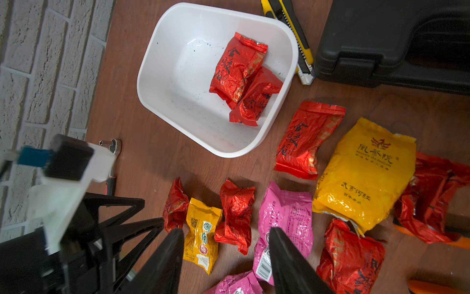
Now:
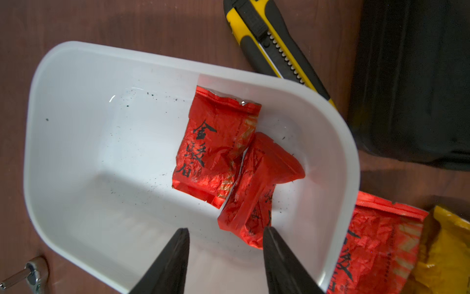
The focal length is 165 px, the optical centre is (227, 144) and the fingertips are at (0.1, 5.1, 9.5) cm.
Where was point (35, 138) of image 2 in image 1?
[150, 51]
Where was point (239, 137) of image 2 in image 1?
[251, 62]
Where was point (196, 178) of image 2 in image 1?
[223, 82]
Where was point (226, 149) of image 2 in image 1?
[242, 66]
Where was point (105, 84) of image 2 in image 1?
[187, 33]
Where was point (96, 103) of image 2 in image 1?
[180, 43]
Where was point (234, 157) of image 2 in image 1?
[246, 75]
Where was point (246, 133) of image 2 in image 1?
[256, 61]
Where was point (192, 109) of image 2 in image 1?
[230, 41]
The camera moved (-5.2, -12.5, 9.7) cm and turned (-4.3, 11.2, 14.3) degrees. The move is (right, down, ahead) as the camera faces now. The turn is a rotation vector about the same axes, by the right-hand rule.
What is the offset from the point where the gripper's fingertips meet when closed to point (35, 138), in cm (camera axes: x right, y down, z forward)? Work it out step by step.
Same point in image 1: (150, 51)
Lens distortion: small, but non-square pixels can throw off triangulation
Depth by eye ≈ 14.5 cm
Right of the camera = (x - centre x) * depth / focal length = (35 - 227) * 14.5 / 165 = -16.9 cm
Down from the camera = (y - centre y) * depth / focal length = (138 - 144) * 14.5 / 165 = -0.5 cm
From the fingertips = (right, down, depth) - fingertips = (-16.9, -0.5, 14.5) - (0.1, 5.1, 9.5) = (-17.0, -5.6, 5.0) cm
Between the fingers? no
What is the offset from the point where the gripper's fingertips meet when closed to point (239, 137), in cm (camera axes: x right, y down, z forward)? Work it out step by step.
Same point in image 1: (251, 62)
Lens distortion: small, but non-square pixels can throw off triangulation
Depth by eye ≈ 13.6 cm
Right of the camera = (x - centre x) * depth / focal length = (239 - 227) * 13.6 / 165 = 1.0 cm
Down from the camera = (y - centre y) * depth / focal length = (137 - 144) * 13.6 / 165 = -0.6 cm
From the fingertips = (right, down, depth) - fingertips = (1.0, -0.6, 13.6) - (0.1, 5.1, 9.5) = (0.9, -5.7, 4.1) cm
Between the fingers? no
